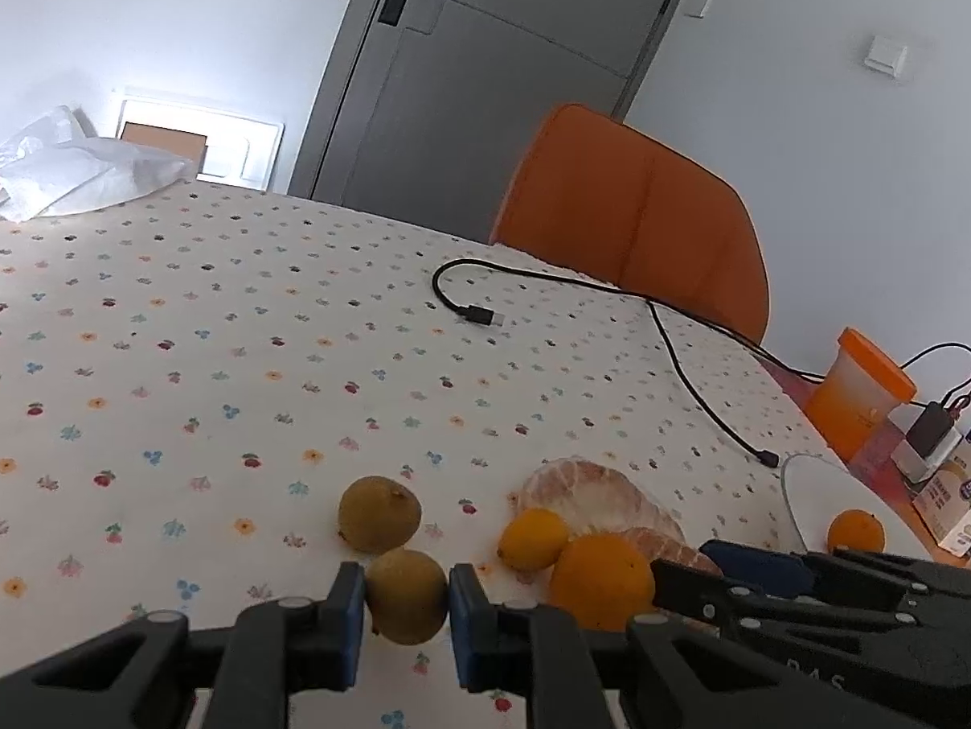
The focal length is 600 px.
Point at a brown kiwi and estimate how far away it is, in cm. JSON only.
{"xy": [407, 595], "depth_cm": 13.9}
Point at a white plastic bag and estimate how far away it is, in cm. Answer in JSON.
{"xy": [80, 173], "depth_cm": 30.4}
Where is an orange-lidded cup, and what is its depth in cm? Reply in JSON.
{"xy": [860, 390], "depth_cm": 45.2}
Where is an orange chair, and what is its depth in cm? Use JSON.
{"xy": [643, 213], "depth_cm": 76.2}
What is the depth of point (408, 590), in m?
0.14
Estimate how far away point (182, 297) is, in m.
0.29
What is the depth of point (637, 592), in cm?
19.5
